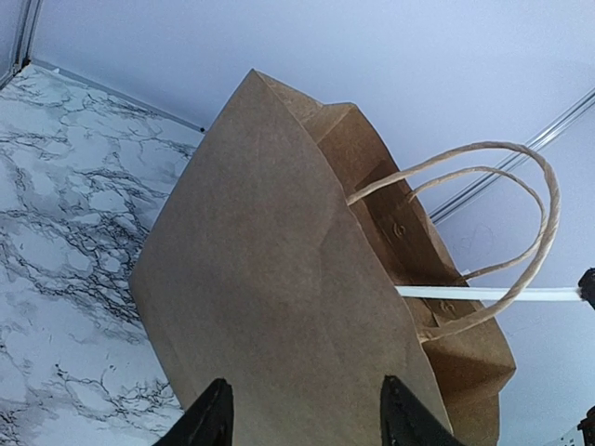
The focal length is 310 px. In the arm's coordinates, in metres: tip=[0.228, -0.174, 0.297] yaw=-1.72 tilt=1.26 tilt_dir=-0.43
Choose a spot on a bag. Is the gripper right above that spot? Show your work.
Bag: pixel (263, 281)
Going straight down, the gripper lands at: (133, 419)
Offset right in the image ~ 0.013 m
Offset up in the image ~ 0.075 m
Image right, in the arm's axes = (cos(yaw), sin(yaw)) = (cos(-1.72), sin(-1.72)) = (-0.149, -0.989)
Image up, in the arm's axes = (-sin(yaw), cos(yaw)) = (0.989, -0.149)
Move = offset right * image right + offset up * image up = 0.013 * (-0.149, -0.989) + 0.075 * (0.989, -0.149) = (0.072, -0.024) m
New position = tip + move = (0.228, -0.174) + (0.072, -0.024) = (0.300, -0.198) m
Distance to move = sqrt(0.072**2 + (-0.024)**2) = 0.076 m
Lined up (within 0.02 m)? 0.076 >= 0.02, so no
